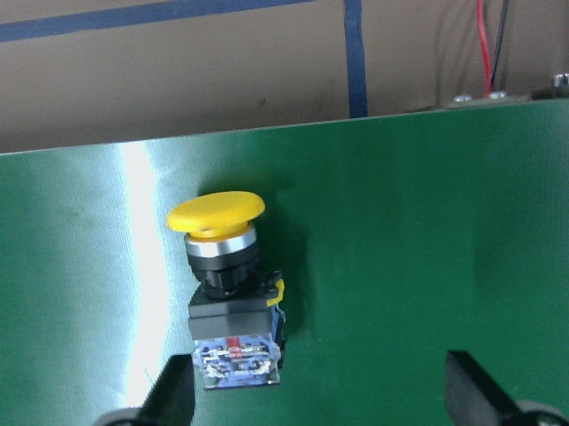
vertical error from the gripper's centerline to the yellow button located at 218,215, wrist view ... Up: 0.057 m.
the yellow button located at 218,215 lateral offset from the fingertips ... Left: 0.038 m.
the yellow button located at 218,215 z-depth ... 0.158 m.
